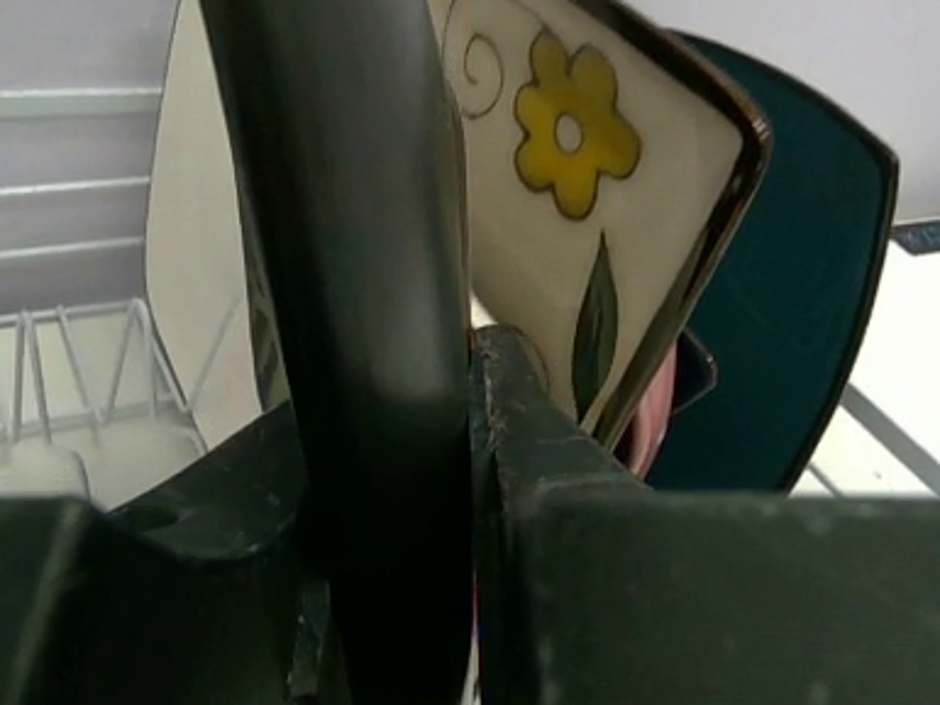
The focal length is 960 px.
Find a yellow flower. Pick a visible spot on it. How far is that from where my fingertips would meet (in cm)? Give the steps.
Where the fingertips would meet: pixel (435, 346), depth ≈ 14.9 cm
Yellow flower: pixel (577, 137), depth ≈ 24.0 cm
Forward = object depth - fingertip depth = 24.0 - 14.9 = 9.1 cm
Right of the fingertips ≈ 3.2 cm
Down from the fingertips ≈ -4.2 cm
Distance = √(forward² + right² + down²) = √(9.1² + 3.2² + (-4.2)²) = 10.5 cm
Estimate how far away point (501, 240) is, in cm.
26.7
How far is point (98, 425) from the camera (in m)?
0.363
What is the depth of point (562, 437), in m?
0.096
